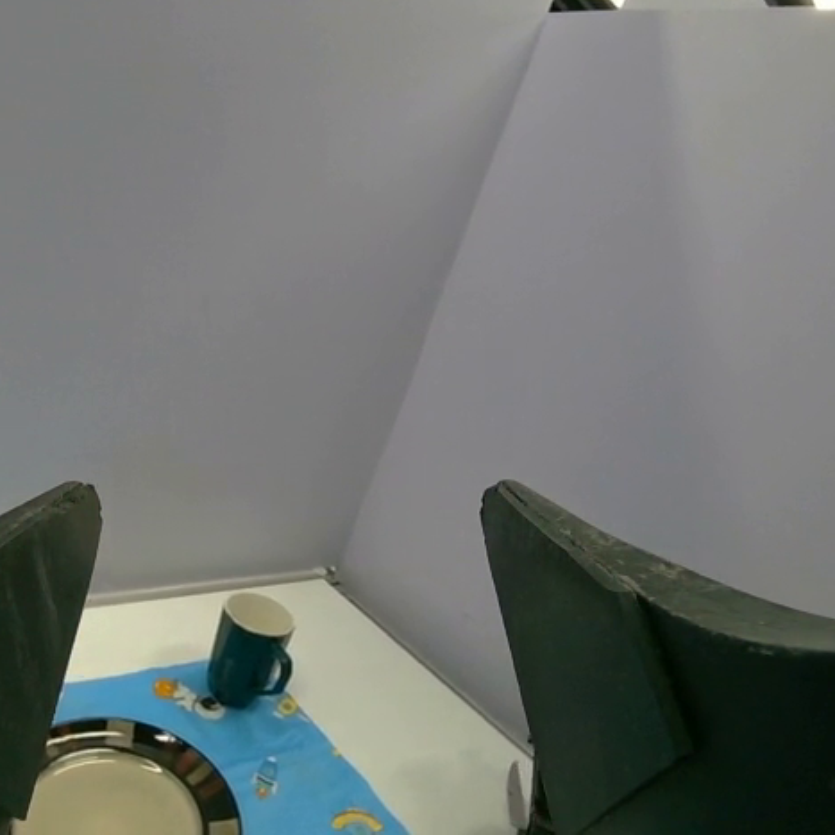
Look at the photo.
Edge to edge, how wide is the cup?

Approximately 3.4 inches.

Please, the length of the cup?

Approximately 4.9 inches.

